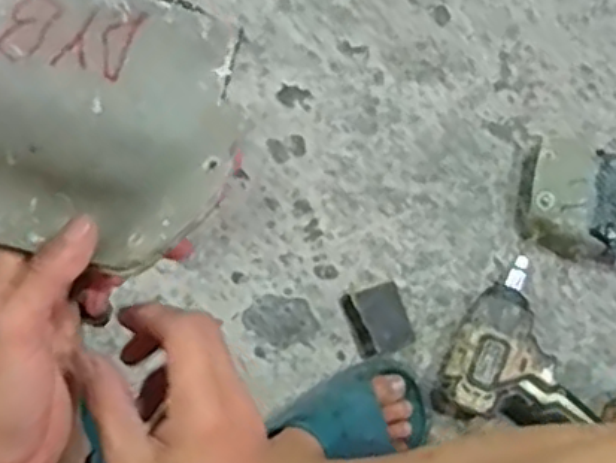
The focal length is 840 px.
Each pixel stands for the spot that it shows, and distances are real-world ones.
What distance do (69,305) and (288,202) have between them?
507mm

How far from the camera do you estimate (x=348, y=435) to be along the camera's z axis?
0.770 metres

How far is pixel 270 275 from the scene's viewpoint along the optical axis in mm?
887

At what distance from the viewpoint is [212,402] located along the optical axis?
359 millimetres

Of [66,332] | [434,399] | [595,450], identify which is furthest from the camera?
[434,399]

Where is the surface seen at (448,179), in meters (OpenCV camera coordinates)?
(0.152, -0.056, 0.915)

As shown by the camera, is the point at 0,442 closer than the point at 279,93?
Yes

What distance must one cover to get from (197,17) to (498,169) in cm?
60.9

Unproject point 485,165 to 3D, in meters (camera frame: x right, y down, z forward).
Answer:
(0.194, -0.072, 0.920)

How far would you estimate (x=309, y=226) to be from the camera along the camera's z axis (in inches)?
35.31

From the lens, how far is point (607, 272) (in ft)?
2.960

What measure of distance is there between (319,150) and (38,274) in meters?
0.584

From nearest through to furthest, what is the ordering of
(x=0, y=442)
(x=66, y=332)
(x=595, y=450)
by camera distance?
(x=0, y=442)
(x=66, y=332)
(x=595, y=450)

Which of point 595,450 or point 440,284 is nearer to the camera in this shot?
point 595,450

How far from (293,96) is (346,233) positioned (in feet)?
0.543

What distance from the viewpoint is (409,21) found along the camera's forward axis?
3.109ft

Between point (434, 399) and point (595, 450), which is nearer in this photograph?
point (595, 450)

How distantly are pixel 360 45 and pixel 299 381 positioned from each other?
37.6 centimetres

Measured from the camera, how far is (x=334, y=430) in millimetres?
766

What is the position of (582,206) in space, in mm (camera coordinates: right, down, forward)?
(282, -25, 866)

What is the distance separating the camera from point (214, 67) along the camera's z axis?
1.222 ft

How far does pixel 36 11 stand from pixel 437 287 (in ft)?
2.031

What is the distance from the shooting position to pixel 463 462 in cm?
56.8
